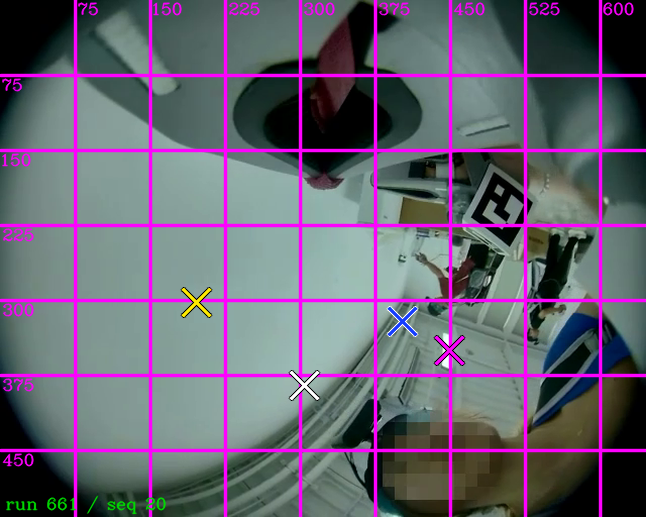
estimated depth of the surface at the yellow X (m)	0.36
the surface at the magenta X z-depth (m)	2.09
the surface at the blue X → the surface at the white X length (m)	2.83
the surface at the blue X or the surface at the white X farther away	surface at the blue X
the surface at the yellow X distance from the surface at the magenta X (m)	3.65
